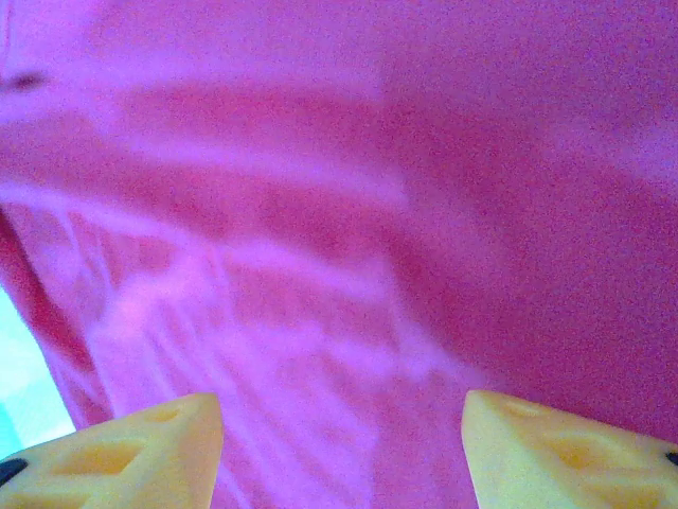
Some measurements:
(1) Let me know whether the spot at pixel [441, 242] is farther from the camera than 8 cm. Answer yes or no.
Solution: yes
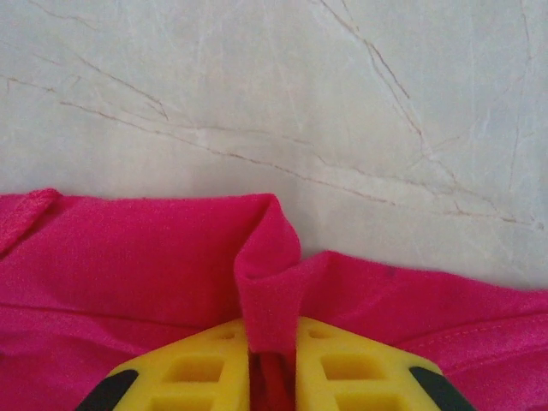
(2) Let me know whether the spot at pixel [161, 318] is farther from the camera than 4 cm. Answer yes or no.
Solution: yes
